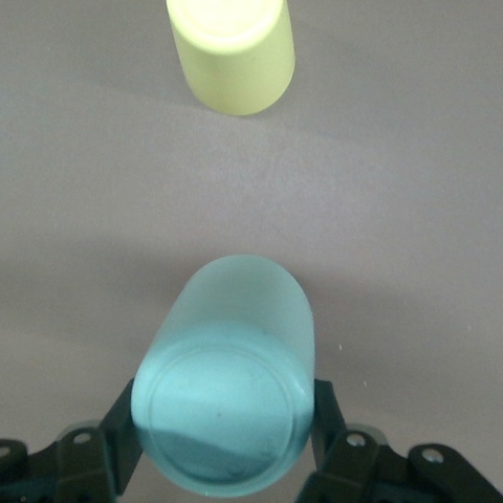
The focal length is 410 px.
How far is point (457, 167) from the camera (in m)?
0.271
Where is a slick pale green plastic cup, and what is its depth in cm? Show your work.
Location: (223, 387)
Edge pixels: (136, 376), (312, 376)
Size in pixels = 312 - 136 = 176 px
Actual size ≈ 5.2 cm
Distance from the camera = focal length * actual size / size in pixels = 410 * 5.2 / 176 = 12.1 cm
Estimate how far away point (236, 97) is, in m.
0.247
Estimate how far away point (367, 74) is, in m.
0.269
